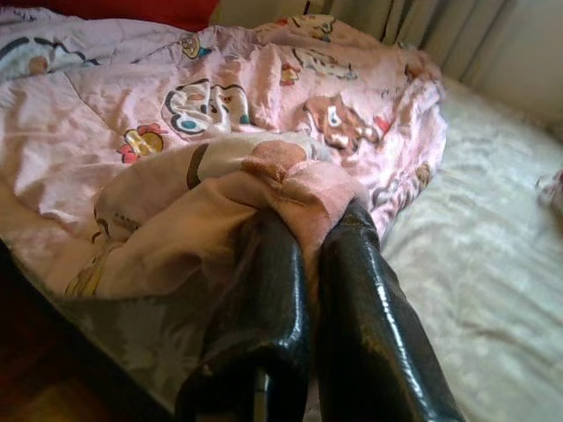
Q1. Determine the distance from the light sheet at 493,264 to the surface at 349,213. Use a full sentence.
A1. The actual distance between the light sheet at 493,264 and the surface at 349,213 is close to 665 mm.

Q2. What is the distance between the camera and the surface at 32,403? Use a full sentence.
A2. From where the picture was taken, the surface at 32,403 is about 762 mm away.

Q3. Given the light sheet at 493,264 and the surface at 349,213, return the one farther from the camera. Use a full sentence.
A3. Seen from the camera, of the light sheet at 493,264 and the surface at 349,213 the further one is the light sheet at 493,264.

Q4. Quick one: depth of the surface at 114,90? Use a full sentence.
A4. In this image, the depth of the surface at 114,90 is roughly 604 mm.

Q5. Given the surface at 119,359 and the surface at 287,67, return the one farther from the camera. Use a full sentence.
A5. Depth comparison of the surface at 119,359 and the surface at 287,67: the farther is the surface at 287,67.

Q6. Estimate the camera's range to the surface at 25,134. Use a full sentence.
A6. From the lens, the surface at 25,134 is about 481 mm away.

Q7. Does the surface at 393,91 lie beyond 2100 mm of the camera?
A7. No.

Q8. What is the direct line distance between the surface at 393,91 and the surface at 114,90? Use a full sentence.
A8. The surface at 393,91 and the surface at 114,90 sit about 777 mm from each other.

